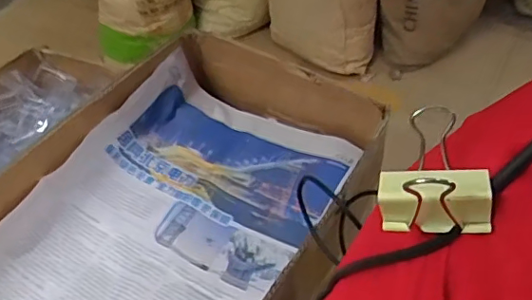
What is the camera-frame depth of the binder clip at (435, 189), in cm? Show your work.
Opposite edges: (434, 106), (434, 233)
True span parallel to the image plane ≈ 4.9 cm
Span in pixels = 233 − 106 = 127 px
Focal length ≈ 530 px
Depth = focal length × true span ÷ span in pixels = 530 × 4.9 ÷ 127 = 20.4 cm
